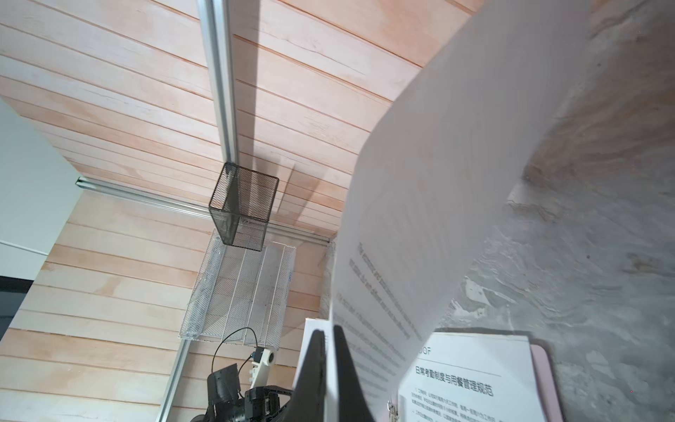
Along the camera's viewing axis, pixel (443, 359) is twenty-nine centimetres out.
The camera sees the bold heading seen at (471, 383) at a depth of twenty-five centimetres.
The actual distance between pixel (154, 182) and the bold heading seen at (471, 383) is close to ninety-six centimetres.
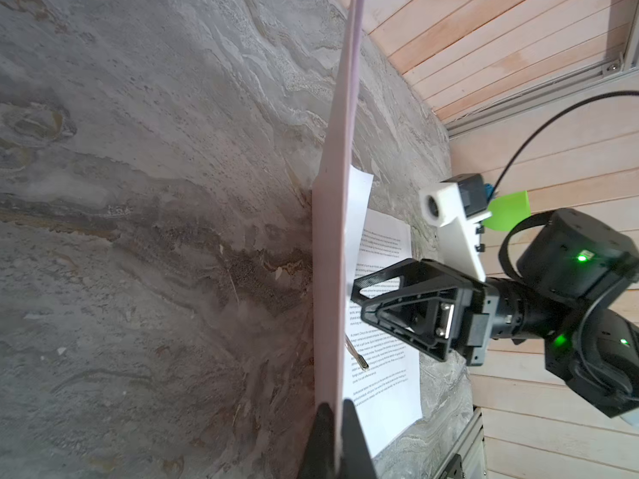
Along the camera's viewing axis, pixel (170, 247) is twenty-one centimetres out.
The camera sees pixel (486, 312) at a depth of twenty-two centimetres.
The actual distance between pixel (290, 112) and pixel (100, 390) is close to twenty-eight centimetres.
